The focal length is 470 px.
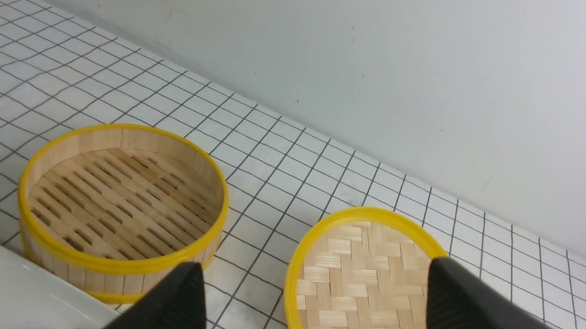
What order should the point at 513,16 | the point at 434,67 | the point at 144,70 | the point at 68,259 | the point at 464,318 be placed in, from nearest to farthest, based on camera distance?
the point at 464,318, the point at 68,259, the point at 513,16, the point at 434,67, the point at 144,70

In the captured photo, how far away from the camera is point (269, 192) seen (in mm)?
698

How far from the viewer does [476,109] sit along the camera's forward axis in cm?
72.4

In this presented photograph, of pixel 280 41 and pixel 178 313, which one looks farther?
pixel 280 41

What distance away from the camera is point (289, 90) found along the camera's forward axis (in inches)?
32.88

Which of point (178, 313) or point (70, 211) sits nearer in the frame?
point (178, 313)

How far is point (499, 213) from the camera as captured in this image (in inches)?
31.50

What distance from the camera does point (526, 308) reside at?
25.86 inches

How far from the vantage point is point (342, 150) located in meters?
0.832

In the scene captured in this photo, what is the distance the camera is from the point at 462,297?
95 millimetres

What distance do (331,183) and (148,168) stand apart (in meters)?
0.282

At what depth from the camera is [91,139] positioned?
0.604m

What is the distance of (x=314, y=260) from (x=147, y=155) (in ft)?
0.873

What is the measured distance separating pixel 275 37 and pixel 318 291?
44.0cm

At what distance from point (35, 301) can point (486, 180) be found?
659mm

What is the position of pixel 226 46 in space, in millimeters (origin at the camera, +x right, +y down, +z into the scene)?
(-117, -208, 839)

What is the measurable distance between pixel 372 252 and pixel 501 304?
0.507 metres

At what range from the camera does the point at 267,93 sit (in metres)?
0.855

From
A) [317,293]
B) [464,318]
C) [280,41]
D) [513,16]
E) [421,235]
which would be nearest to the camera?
[464,318]

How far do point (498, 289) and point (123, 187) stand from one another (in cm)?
52.9

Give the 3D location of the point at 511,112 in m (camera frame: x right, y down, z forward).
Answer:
(0.324, -0.077, 0.706)

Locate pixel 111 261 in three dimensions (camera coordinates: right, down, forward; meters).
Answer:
(-0.177, 0.095, 0.463)

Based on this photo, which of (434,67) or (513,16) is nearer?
(513,16)
